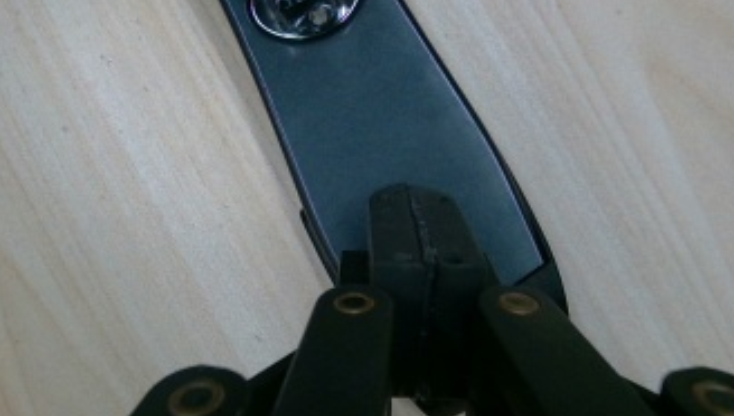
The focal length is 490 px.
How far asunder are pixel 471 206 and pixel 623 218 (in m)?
0.046

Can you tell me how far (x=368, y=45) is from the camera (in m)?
0.114

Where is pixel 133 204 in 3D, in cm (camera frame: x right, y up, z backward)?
(-6.2, 0.1, -12.8)

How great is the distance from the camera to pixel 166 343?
127 mm

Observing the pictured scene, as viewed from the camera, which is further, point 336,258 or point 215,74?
point 215,74

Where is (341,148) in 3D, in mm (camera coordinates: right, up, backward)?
(-6, 14, -114)

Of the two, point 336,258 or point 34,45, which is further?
point 34,45

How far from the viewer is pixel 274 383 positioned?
0.063 m

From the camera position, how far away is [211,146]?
0.422 ft

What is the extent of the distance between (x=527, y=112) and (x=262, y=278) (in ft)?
0.270

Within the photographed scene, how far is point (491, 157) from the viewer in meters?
0.113

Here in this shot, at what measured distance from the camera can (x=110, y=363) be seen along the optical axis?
126mm

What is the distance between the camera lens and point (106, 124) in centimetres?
12.9

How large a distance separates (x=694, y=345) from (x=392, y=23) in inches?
4.45

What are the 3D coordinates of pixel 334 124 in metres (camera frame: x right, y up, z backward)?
(-0.008, 0.020, -0.114)

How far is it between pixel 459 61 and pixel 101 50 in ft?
0.317

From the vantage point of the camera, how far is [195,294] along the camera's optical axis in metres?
0.127

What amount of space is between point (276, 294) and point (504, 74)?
8.4 centimetres

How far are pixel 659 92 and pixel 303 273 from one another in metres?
0.106

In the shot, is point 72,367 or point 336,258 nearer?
point 336,258

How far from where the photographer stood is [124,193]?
0.420 feet
